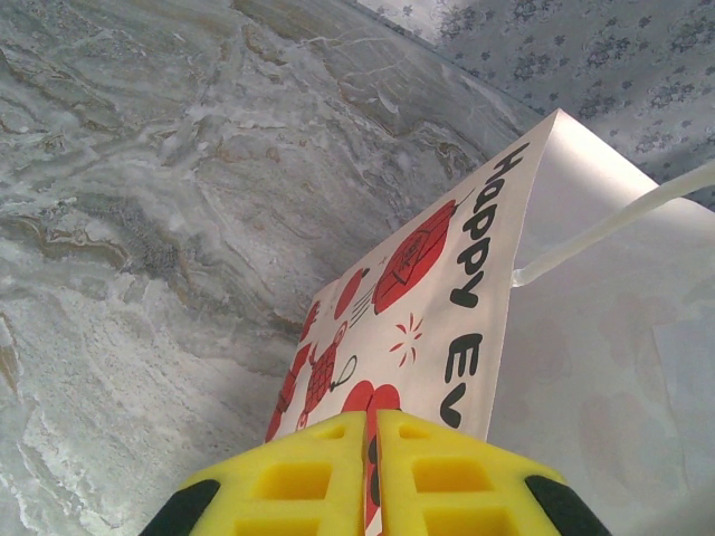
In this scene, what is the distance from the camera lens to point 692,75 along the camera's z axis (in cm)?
53.0

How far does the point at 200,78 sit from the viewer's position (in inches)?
15.53

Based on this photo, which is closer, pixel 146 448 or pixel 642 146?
pixel 146 448

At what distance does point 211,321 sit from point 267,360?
5.2cm

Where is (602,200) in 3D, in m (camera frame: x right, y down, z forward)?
(0.090, -0.026, 0.163)

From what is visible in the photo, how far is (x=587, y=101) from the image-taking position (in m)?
0.590

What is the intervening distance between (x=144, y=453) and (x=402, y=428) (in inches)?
10.90

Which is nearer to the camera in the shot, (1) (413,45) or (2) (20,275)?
(2) (20,275)

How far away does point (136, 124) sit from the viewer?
357mm

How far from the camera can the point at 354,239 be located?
41.0 cm

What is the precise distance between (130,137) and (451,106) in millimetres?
354

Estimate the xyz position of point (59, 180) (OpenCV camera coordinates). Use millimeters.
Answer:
(-223, -65, 319)

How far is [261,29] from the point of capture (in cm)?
44.1

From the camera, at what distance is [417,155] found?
0.476m

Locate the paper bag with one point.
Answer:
(469, 258)

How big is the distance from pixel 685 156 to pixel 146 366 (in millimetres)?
755

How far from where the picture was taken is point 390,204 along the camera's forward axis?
1.442 feet
